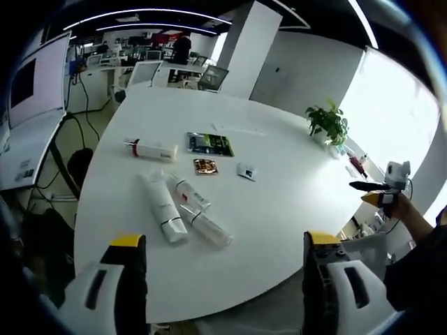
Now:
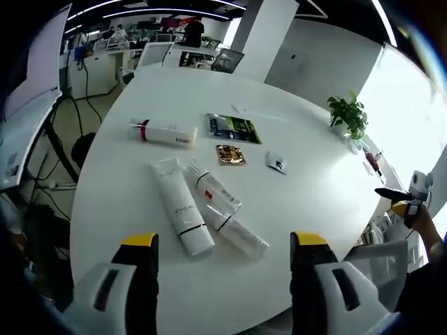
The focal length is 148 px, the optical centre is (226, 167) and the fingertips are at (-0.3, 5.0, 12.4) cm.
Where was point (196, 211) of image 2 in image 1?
[174, 208]
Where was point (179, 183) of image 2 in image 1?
[162, 189]
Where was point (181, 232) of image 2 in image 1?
[162, 222]
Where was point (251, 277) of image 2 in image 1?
[218, 263]
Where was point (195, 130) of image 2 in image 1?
[176, 147]
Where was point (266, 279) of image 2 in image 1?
[232, 265]
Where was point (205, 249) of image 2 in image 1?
[181, 237]
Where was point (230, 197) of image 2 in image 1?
[200, 198]
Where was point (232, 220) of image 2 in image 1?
[201, 216]
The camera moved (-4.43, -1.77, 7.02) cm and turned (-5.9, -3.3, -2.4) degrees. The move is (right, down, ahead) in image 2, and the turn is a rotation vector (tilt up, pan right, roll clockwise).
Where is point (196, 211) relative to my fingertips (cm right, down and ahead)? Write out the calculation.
In image 1: (174, 208)
Lens distortion: too large to triangulate
Depth ≈ 20.9 cm
Right of the camera ≈ -4.4 cm
Down from the camera ≈ 6.4 cm
From the fingertips = (right, down, depth) - fingertips = (-4.4, 6.4, 20.9) - (-0.3, 5.0, 12.4) = (-4.1, 1.4, 8.5) cm
Between the fingers? no
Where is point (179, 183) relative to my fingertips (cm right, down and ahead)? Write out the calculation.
In image 1: (162, 189)
Lens distortion: too large to triangulate
Depth ≈ 23.8 cm
Right of the camera ≈ -7.8 cm
Down from the camera ≈ 2.7 cm
From the fingertips = (right, down, depth) - fingertips = (-7.8, 2.7, 23.8) - (-0.3, 5.0, 12.4) = (-7.5, -2.3, 11.4) cm
Between the fingers? no
